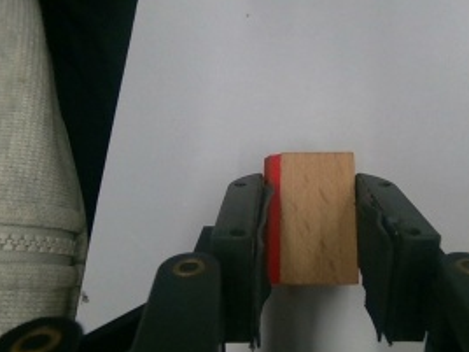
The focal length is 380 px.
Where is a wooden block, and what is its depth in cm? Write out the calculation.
Position in the image: (312, 254)
Opposite edges: (308, 152), (313, 281)
Apparent size = sqrt((313 - 308)^2 + (281 - 152)^2) = 129 px
True size ≈ 2.9 cm
Depth = focal length * true size / apparent size = 380 * 2.9 / 129 = 8.5 cm
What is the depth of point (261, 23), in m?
0.142
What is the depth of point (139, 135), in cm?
13.1
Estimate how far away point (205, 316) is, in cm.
5.4
